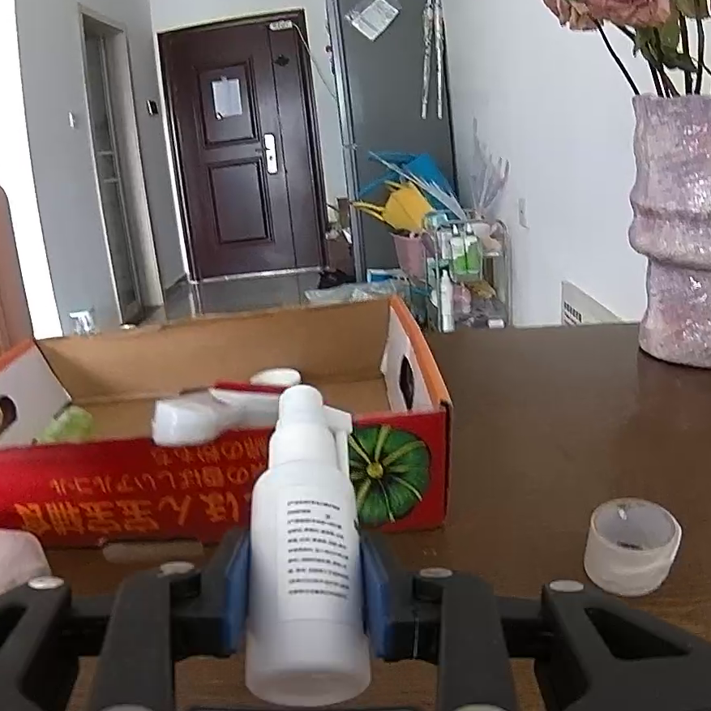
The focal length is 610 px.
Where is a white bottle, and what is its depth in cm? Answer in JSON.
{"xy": [306, 641], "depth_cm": 10.8}
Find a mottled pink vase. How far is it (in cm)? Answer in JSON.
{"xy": [698, 191], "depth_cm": 39.8}
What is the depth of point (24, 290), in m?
0.623
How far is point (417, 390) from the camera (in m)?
0.354
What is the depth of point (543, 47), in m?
1.283
